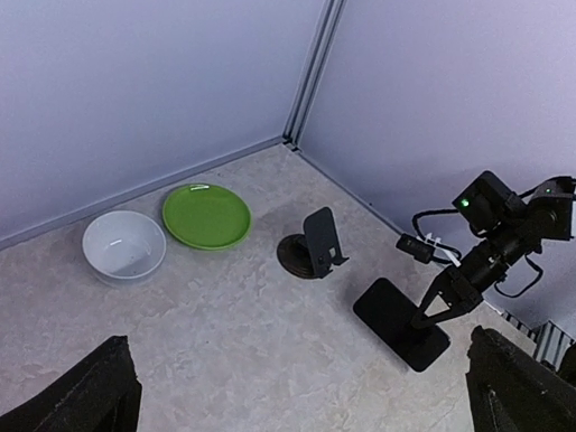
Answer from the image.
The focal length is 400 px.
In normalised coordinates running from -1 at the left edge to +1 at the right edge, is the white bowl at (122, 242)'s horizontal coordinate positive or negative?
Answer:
negative
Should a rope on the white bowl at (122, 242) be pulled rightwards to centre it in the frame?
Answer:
yes
